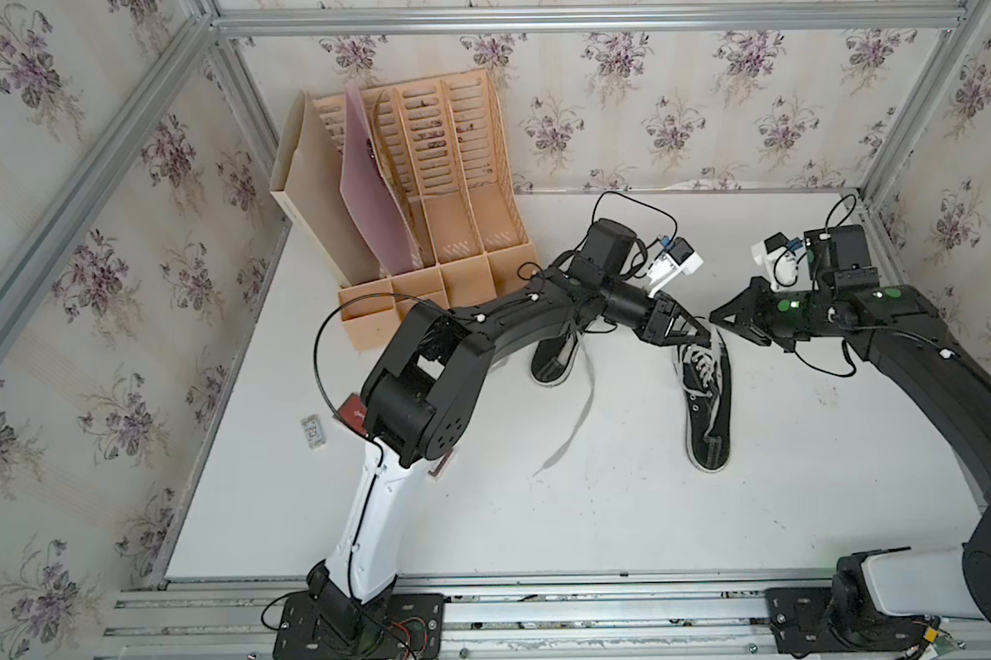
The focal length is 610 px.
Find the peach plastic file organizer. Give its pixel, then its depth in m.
(441, 139), 1.115 m
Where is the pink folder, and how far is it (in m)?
(380, 215), 1.009 m
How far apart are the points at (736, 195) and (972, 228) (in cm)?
41.7
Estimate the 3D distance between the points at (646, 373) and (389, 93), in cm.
62.7
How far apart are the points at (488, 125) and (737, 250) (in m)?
0.535
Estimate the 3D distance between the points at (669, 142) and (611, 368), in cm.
47.7
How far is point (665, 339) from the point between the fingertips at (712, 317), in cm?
7.6
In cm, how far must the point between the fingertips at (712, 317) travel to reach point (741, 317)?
9.7
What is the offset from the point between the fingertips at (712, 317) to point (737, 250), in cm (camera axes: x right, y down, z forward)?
3.0, -9.3, -1.4
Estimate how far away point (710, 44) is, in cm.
103.8
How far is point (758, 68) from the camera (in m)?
1.075
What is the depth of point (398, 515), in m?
0.613
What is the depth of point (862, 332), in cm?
60.0
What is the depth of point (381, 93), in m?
0.992
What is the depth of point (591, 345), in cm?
100.5
